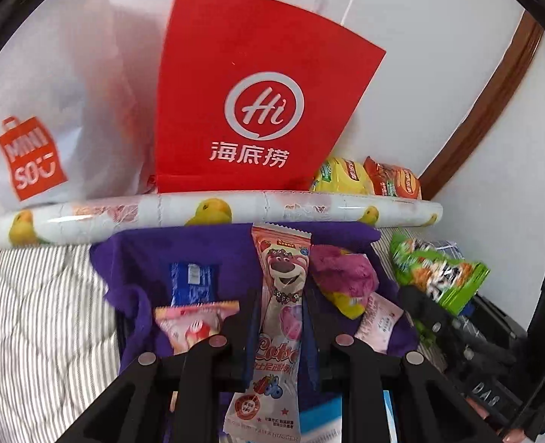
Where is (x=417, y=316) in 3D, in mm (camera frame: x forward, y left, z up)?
(124, -97, -62)

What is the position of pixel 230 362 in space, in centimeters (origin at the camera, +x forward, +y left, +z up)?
(6.7, 1.5, -4.7)

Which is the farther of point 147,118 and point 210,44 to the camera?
point 147,118

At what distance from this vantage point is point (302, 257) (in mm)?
121

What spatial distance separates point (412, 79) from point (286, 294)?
1.570 feet

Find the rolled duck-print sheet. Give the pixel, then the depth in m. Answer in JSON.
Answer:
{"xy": [215, 213], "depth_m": 0.248}

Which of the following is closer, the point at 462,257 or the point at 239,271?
the point at 239,271

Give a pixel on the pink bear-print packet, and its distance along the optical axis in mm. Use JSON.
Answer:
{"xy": [281, 315], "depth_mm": 103}

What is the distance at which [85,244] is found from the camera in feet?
0.711

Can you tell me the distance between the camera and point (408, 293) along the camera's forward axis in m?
0.132

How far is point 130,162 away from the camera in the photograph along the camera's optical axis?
24.0 cm

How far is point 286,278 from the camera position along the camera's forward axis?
110 mm

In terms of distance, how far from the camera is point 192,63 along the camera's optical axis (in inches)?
6.57

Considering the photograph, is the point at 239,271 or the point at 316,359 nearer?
the point at 316,359

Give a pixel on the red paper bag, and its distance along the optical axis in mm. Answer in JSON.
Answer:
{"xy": [256, 98], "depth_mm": 214}

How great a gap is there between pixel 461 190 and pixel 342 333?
0.689 metres

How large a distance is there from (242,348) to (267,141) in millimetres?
236

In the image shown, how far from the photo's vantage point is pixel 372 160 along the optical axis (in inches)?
19.08

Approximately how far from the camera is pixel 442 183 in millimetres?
565

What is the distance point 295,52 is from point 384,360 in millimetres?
243
